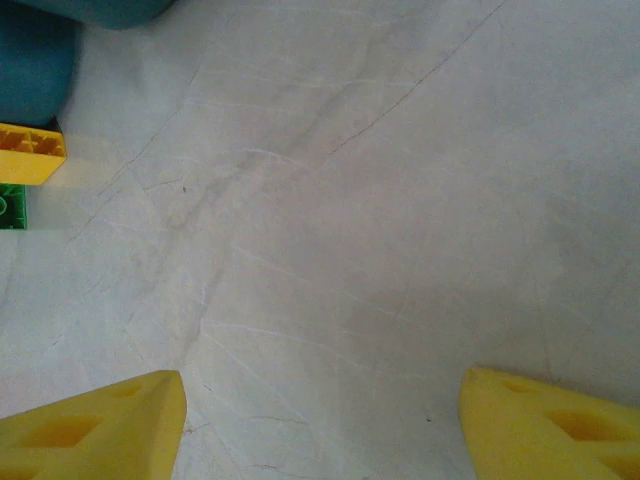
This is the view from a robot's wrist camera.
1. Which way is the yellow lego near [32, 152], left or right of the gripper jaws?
Easy: left.
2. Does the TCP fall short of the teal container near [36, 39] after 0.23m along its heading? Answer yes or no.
No.
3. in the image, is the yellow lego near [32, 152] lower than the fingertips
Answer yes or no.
No.
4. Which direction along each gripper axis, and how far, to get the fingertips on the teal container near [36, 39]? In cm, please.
The gripper should go 12.8cm left, 7.7cm up and 13.0cm forward.
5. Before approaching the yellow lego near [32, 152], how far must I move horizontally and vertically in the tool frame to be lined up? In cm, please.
The in-plane displacement from the gripper axis to the yellow lego near [32, 152] amounts to 14.5cm left and 2.6cm up.
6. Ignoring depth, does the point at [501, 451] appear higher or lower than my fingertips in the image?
The point at [501, 451] is lower in the image.
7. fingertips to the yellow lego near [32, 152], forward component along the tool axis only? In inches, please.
5.0in ahead.
